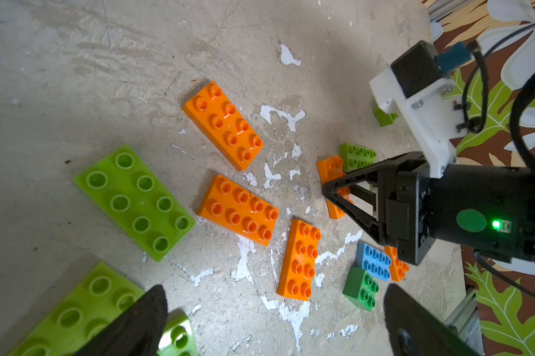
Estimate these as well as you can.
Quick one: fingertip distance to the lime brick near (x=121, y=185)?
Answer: 104 millimetres, roughly.
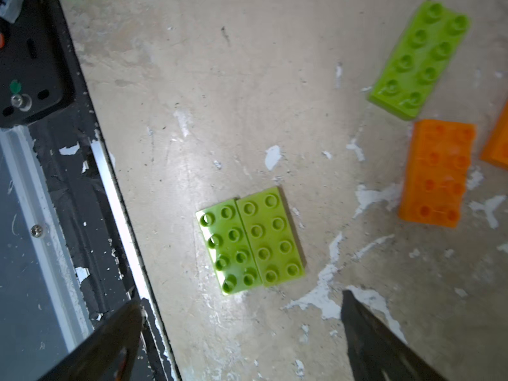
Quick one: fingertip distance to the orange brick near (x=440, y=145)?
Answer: 157 millimetres, roughly.
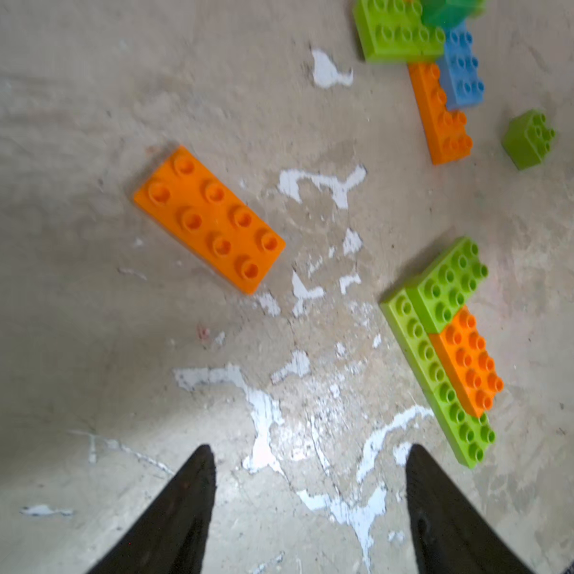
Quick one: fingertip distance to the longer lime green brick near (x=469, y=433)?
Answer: 169 millimetres, roughly.
